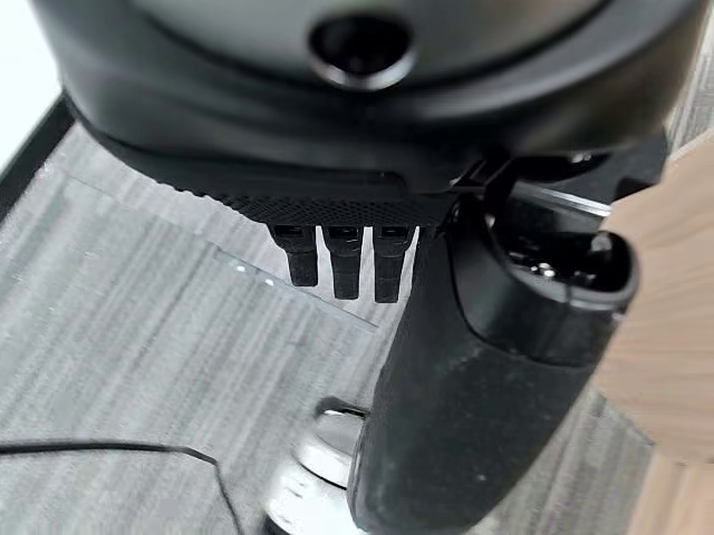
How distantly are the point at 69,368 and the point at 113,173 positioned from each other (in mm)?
325

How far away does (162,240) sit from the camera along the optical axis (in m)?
0.567

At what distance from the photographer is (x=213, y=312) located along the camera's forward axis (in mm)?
559

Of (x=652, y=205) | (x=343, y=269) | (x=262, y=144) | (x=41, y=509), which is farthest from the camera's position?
(x=41, y=509)

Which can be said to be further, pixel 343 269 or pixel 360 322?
pixel 360 322

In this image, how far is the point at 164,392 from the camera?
531 millimetres

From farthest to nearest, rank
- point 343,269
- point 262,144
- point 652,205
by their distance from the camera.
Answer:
1. point 652,205
2. point 343,269
3. point 262,144

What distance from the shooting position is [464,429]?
0.206 feet

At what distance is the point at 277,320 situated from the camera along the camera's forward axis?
56.9 centimetres

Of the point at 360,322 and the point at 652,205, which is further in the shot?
the point at 360,322

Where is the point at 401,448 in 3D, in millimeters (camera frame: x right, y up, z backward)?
(6, -36, -72)

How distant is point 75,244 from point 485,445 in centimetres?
71.0

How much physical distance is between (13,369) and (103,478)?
21.8cm

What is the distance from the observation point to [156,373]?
1.752ft

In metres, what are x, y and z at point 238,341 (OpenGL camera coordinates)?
(-0.222, -0.101, -0.556)

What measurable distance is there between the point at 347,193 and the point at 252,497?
60.0cm

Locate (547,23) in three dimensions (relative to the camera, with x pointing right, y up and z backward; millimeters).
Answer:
(20, 30, -40)

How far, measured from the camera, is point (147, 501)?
1.671 feet

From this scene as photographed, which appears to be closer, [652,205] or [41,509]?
[652,205]

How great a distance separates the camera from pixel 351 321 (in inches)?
23.00

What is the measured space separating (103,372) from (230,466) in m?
0.246

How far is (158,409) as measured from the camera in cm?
52.7

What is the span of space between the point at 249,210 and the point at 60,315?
64.4cm
